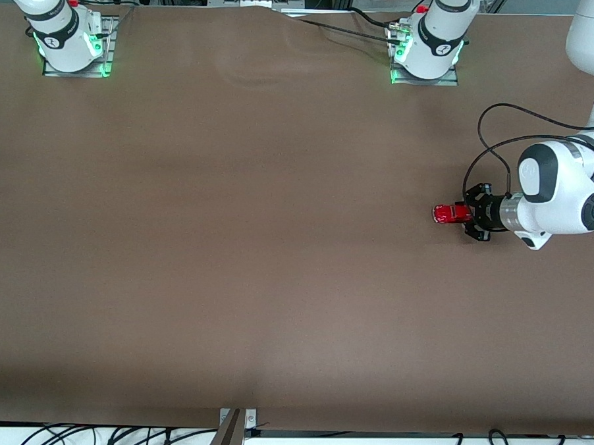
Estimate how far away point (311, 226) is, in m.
1.10
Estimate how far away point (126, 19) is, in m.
1.31
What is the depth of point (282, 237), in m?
1.10
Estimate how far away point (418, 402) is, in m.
0.97
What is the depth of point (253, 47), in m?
1.26
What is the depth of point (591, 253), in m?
1.08
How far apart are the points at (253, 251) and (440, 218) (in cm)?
48.4
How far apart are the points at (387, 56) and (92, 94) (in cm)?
86.8
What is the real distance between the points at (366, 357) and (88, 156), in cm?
88.2
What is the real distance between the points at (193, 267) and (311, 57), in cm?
69.5
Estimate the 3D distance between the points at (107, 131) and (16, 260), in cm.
41.2
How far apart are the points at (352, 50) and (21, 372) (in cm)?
122.7
